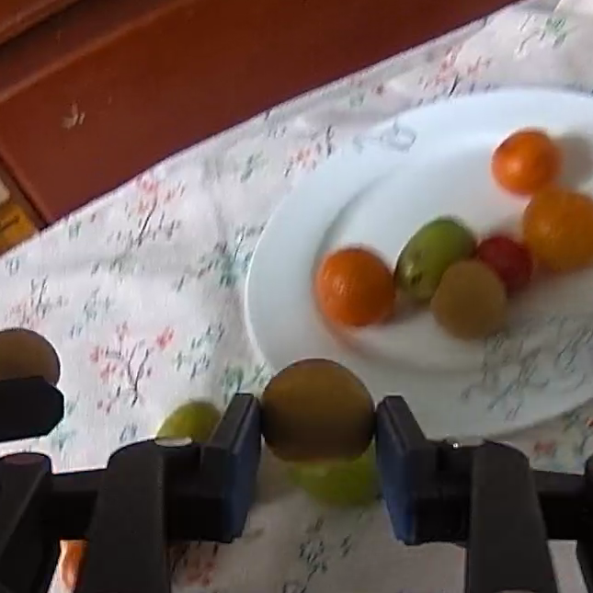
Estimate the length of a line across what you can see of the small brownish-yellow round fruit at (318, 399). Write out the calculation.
True size ≈ 2.2 cm
Edge pixels: (318, 359), (318, 462)
Size in pixels = 462 - 359 = 103 px
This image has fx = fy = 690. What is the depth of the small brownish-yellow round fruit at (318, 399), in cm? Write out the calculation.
Depth = focal length × true size / size in pixels = 690 × 2.2 / 103 = 14.7 cm
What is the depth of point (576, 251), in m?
0.24
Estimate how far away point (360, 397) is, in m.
0.14
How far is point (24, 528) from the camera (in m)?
0.07
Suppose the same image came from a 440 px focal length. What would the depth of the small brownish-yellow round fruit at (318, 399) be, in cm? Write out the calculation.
Depth = focal length × true size / size in pixels = 440 × 2.2 / 103 = 9.4 cm
